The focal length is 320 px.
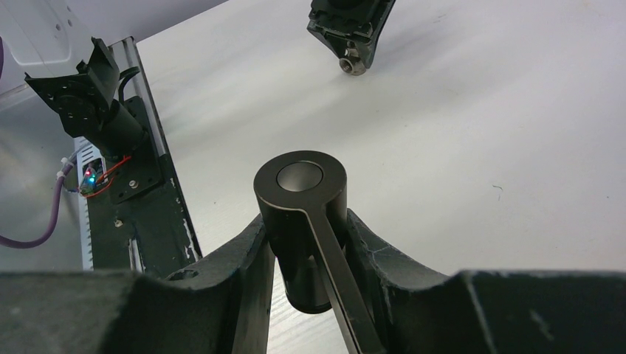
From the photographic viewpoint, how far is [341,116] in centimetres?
41.9

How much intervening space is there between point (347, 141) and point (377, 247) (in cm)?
30.8

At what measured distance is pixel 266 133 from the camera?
0.427 metres

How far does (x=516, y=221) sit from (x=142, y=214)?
41.3 cm

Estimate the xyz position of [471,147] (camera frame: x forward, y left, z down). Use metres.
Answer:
(0.358, -0.180, -0.035)

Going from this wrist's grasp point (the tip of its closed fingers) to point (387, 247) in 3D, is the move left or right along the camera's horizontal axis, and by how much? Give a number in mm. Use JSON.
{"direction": "right", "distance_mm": 25}

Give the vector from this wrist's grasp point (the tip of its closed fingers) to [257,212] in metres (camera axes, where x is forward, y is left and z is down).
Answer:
(0.216, 0.060, 0.022)

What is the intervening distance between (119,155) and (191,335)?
45.2 cm

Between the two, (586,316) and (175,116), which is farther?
(175,116)

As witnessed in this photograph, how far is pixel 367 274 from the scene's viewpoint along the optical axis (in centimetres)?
8.0

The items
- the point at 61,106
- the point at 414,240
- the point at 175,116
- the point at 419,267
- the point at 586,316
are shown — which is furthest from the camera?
the point at 175,116

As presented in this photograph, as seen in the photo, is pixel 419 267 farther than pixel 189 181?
No

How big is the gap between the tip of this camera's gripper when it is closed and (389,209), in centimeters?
20.6

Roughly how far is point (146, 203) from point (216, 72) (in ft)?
0.798

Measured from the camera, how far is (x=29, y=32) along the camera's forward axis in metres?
0.297

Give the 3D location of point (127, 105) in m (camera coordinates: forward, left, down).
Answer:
(0.506, 0.294, -0.116)

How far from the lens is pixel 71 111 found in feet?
1.158

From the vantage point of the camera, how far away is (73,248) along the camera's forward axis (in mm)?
382

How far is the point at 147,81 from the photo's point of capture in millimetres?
547

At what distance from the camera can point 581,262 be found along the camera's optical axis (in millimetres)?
276

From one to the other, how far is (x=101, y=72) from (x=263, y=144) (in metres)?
0.201

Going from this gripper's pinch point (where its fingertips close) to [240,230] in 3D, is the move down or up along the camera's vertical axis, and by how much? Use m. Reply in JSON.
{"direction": "down", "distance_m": 0.042}

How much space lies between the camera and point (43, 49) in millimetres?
308

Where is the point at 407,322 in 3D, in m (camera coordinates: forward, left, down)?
(0.053, -0.016, 0.024)

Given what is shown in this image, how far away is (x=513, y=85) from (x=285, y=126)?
292mm

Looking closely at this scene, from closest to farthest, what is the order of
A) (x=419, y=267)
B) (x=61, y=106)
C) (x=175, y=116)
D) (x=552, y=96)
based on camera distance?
1. (x=419, y=267)
2. (x=61, y=106)
3. (x=552, y=96)
4. (x=175, y=116)

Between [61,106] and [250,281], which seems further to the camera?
[61,106]
